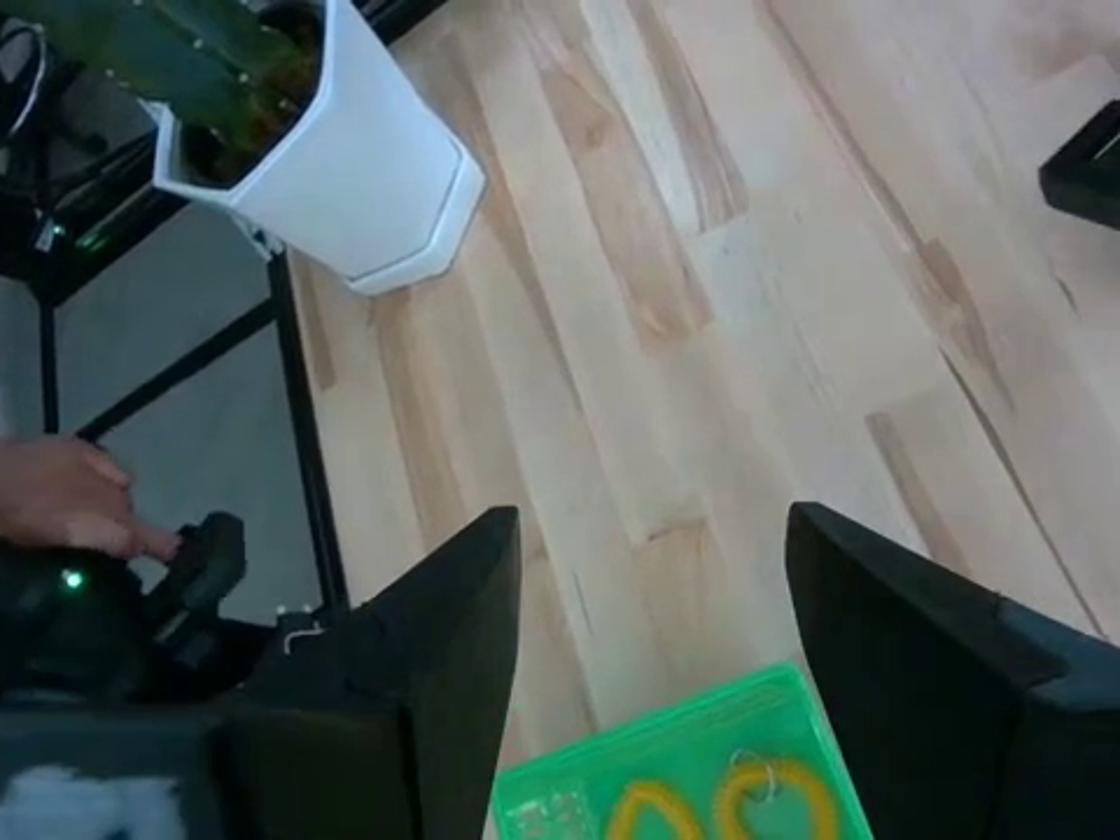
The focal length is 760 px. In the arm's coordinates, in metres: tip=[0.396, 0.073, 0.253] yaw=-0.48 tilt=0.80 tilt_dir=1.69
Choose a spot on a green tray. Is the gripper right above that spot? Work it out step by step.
Green tray: at (752, 719)
Where the gripper would land: (922, 603)
Offset right in the picture: about -0.077 m
Offset up in the picture: about -0.050 m
Picture right, in the arm's axes = (cos(yaw), sin(yaw)) = (cos(-0.48), sin(-0.48)) = (0.887, -0.462)
Picture up, in the arm's axes = (-sin(yaw), cos(yaw)) = (0.462, 0.887)
Move = offset right * picture right + offset up * picture up = -0.077 * (0.887, -0.462) + (-0.050) * (0.462, 0.887) = (-0.091, -0.009) m
New position = tip + move = (0.396, 0.073) + (-0.091, -0.009) = (0.305, 0.064) m
Length of the move = sqrt((-0.091)^2 + (-0.009)^2) = 0.091 m
Lined up (within 0.02 m)? 0.091 >= 0.02, so no
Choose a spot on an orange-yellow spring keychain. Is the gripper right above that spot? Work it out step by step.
Orange-yellow spring keychain: at (752, 773)
Where the gripper would land: (922, 603)
Offset right in the picture: about -0.078 m
Offset up in the picture: about -0.072 m
Picture right, in the arm's axes = (cos(yaw), sin(yaw)) = (cos(-0.48), sin(-0.48)) = (0.887, -0.462)
Picture up, in the arm's axes = (-sin(yaw), cos(yaw)) = (0.462, 0.887)
Move = offset right * picture right + offset up * picture up = -0.078 * (0.887, -0.462) + (-0.072) * (0.462, 0.887) = (-0.102, -0.028) m
New position = tip + move = (0.396, 0.073) + (-0.102, -0.028) = (0.294, 0.045) m
Length of the move = sqrt((-0.102)^2 + (-0.028)^2) = 0.106 m
Lined up (within 0.02 m)? 0.106 >= 0.02, so no
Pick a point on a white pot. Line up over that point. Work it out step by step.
White pot: at (362, 187)
Where the gripper would land: (922, 603)
Offset right in the picture: about -0.249 m
Offset up in the picture: about 0.222 m
Picture right, in the arm's axes = (cos(yaw), sin(yaw)) = (cos(-0.48), sin(-0.48)) = (0.887, -0.462)
Picture up, in the arm's axes = (-sin(yaw), cos(yaw)) = (0.462, 0.887)
Move = offset right * picture right + offset up * picture up = -0.249 * (0.887, -0.462) + 0.222 * (0.462, 0.887) = (-0.118, 0.312) m
New position = tip + move = (0.396, 0.073) + (-0.118, 0.312) = (0.278, 0.385) m
Length of the move = sqrt((-0.118)^2 + 0.312^2) = 0.334 m
Lined up before moving (within 0.02 m)? 0.334 >= 0.02, so no
